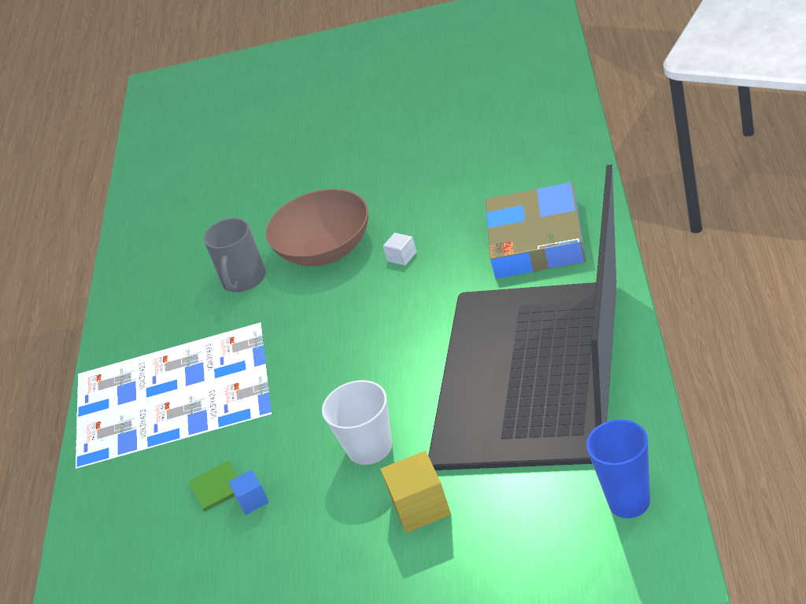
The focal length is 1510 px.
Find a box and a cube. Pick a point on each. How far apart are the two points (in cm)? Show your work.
Box: pixel (534, 230), depth ≈ 229.4 cm
Cube: pixel (399, 248), depth ≈ 235.0 cm
Offset in the image plane ≈ 20.7 cm
Depth offset = 235.0 − 229.4 = 5.6 cm
Straight-line distance = √(offset in the image plane² + depth offset²) = √(20.7² + 5.6²) = 21.4 cm
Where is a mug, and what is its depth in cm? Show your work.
Location: (234, 255)
Edges: (221, 220), (248, 289)
Size in the image = √((248 − 221)² + (289 − 220)²) = 74 px
True size ≈ 11.9 cm
Depth = focal length × true size ÷ size in the image = 1510 × 11.9 ÷ 74 = 242.8 cm
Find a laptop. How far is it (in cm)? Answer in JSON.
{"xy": [529, 370], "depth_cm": 211.3}
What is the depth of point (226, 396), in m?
2.238
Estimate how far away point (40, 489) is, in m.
3.397
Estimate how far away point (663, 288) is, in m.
3.414
